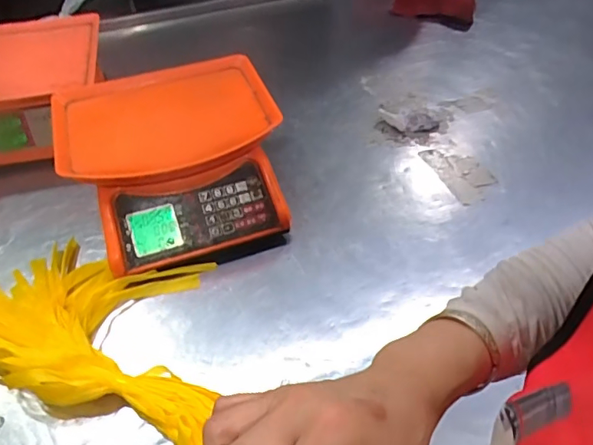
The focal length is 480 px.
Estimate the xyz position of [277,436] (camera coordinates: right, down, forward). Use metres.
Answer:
(-0.009, 0.104, 0.235)

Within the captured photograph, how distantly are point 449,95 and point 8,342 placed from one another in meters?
0.770

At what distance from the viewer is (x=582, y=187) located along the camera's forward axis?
0.711 m

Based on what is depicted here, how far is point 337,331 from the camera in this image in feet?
1.962

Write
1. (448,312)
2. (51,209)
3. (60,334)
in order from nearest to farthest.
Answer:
1. (448,312)
2. (60,334)
3. (51,209)

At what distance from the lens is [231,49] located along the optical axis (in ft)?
3.886

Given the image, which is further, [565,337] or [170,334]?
[170,334]

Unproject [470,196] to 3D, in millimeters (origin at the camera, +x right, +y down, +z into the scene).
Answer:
(253, -37, 701)

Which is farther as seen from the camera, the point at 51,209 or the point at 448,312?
the point at 51,209

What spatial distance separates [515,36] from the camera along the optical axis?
980mm

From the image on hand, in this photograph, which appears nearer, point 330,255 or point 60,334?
point 60,334

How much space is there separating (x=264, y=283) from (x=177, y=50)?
2.604 feet

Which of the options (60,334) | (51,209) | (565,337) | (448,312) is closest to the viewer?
(565,337)

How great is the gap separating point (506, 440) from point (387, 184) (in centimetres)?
50.8

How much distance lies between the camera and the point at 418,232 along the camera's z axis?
0.659 m

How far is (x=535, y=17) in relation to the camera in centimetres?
103.8

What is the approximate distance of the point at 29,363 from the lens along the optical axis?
484mm

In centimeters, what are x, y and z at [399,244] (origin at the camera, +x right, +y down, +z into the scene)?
(13.7, 2.9, 64.3)

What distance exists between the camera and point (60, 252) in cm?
64.5

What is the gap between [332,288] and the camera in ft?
1.977

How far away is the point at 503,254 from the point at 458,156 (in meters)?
0.192

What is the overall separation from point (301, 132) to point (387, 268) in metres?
0.292

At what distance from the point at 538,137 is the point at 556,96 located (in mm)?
169
